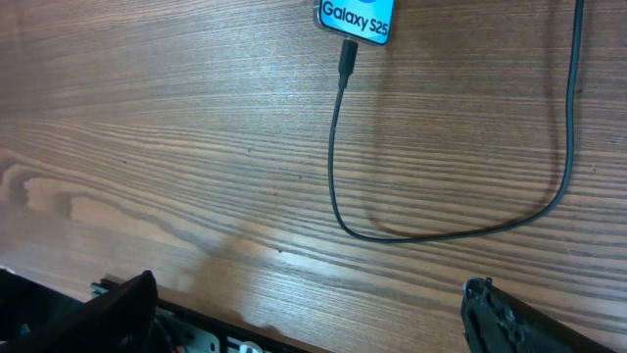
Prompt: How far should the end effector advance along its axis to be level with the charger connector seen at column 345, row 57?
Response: About 21.1 cm along the axis.

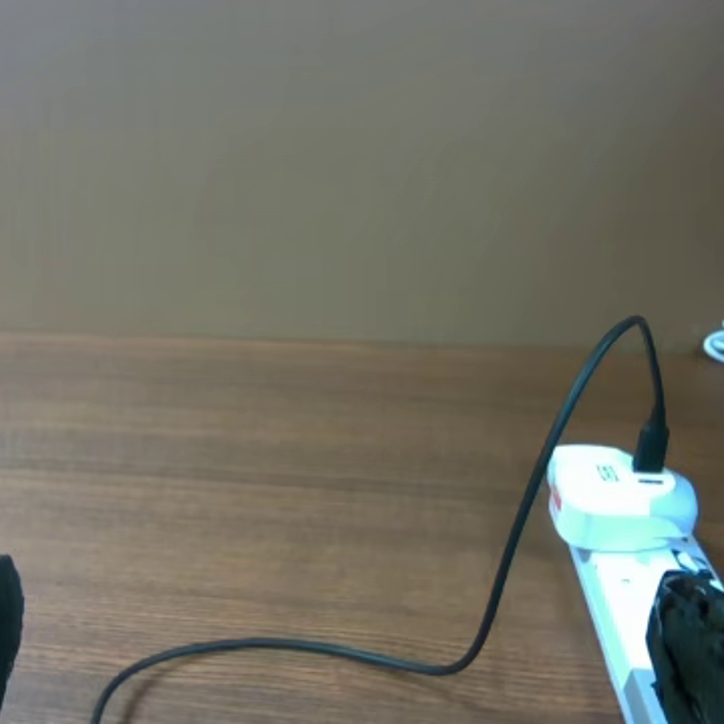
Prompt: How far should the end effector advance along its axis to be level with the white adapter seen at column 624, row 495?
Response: About 20.3 cm along the axis.

